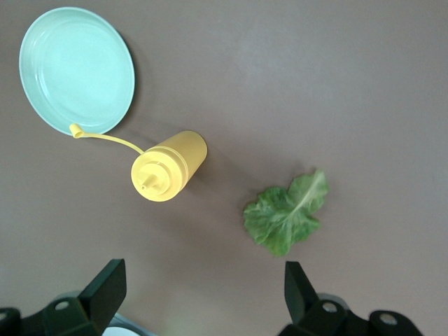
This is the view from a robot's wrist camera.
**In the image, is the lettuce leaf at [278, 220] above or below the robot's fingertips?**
above

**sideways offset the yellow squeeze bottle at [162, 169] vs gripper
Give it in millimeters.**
left: 57 mm

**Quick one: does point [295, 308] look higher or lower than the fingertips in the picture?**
lower

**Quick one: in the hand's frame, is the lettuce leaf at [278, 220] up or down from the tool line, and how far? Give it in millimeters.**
down: 63 mm

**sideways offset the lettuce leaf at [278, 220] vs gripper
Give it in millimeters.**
right: 104 mm

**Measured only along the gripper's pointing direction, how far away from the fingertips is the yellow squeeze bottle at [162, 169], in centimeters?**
about 14.1 cm

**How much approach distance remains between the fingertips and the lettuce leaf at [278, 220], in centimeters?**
about 29.3 cm

